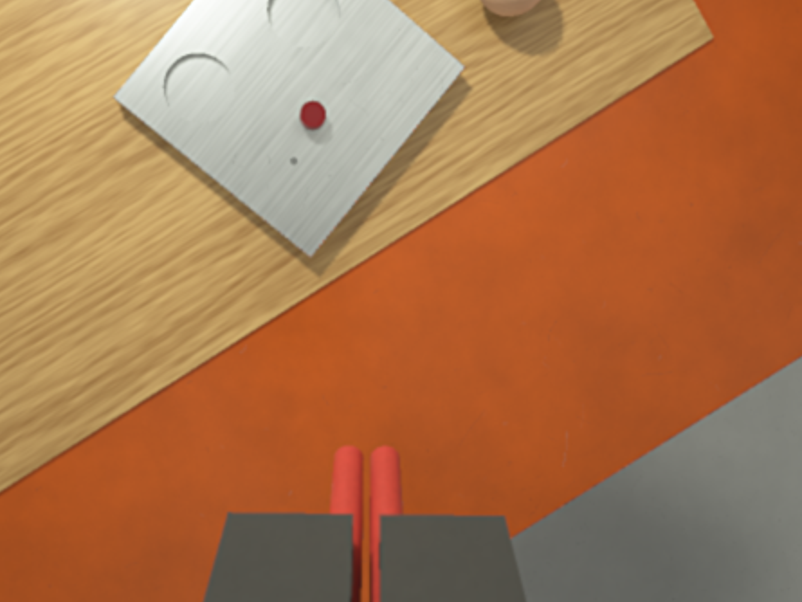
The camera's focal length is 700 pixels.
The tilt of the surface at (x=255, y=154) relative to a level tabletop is 0°.
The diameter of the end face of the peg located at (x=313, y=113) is 0.6 inches.
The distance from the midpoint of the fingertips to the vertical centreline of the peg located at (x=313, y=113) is 4.2 inches.
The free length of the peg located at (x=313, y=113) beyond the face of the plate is 0.4 inches.
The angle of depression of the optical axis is 80°.
